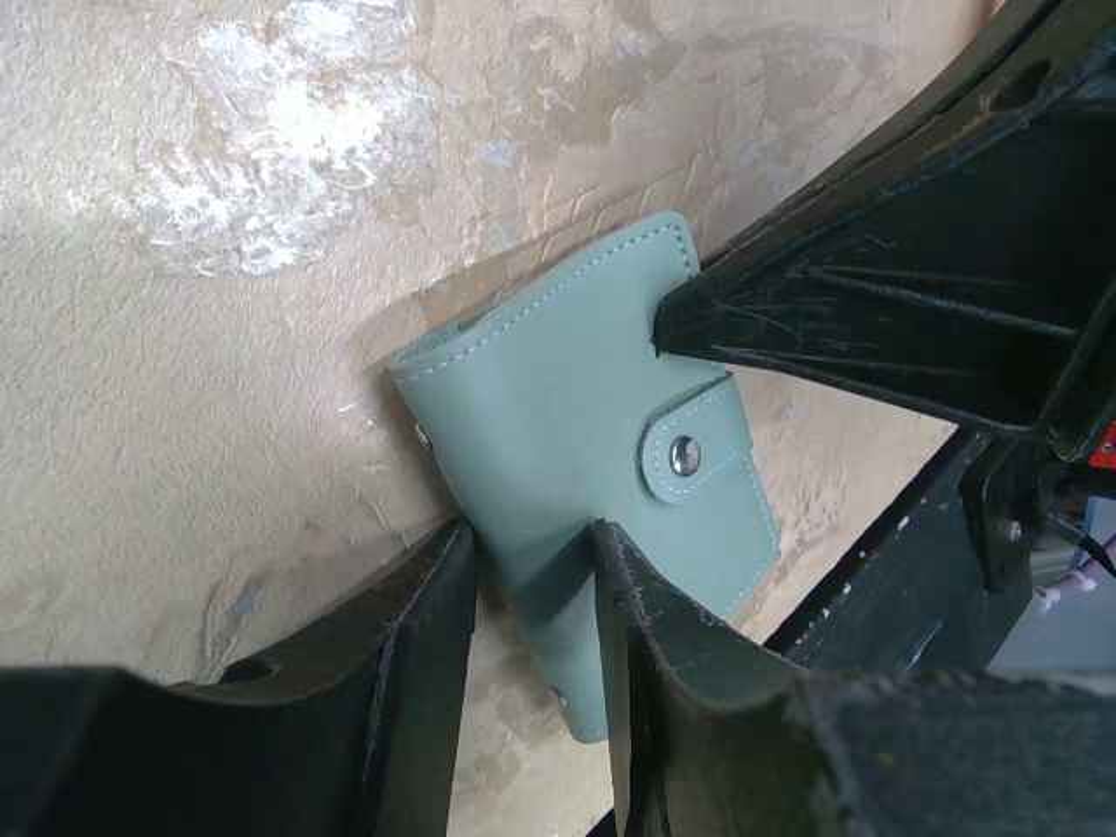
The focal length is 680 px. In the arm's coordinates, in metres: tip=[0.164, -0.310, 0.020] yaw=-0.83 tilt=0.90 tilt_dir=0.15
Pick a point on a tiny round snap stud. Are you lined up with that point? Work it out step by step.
Tiny round snap stud: at (684, 449)
Spot straight below the gripper: (531, 536)
Gap right in the image: about 0.040 m
Gap up in the image: about 0.017 m
Image right, in the arm's axes = (cos(yaw), sin(yaw)) = (cos(-0.83), sin(-0.83)) = (0.675, -0.738)
Image up, in the arm's axes = (-sin(yaw), cos(yaw)) = (0.738, 0.675)
Move = gap right * image right + gap up * image up = 0.040 * (0.675, -0.738) + 0.017 * (0.738, 0.675) = (0.040, -0.018) m
Target = tip + move = (0.164, -0.310) + (0.040, -0.018) = (0.204, -0.328) m
Distance to move = sqrt(0.040^2 + (-0.018)^2) = 0.044 m
Lined up (within 0.02 m)? 0.044 >= 0.02, so no
